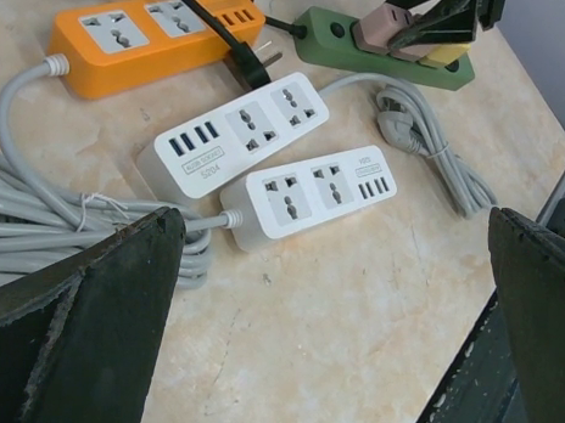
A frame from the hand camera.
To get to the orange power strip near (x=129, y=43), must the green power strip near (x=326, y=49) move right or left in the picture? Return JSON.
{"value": "left"}
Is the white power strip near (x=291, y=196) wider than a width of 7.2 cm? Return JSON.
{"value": false}
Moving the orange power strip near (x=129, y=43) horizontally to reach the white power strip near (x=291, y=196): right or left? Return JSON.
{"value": "right"}
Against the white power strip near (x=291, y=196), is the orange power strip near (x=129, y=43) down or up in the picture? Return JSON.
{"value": "up"}
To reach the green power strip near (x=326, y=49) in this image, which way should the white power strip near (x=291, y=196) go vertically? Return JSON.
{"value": "up"}
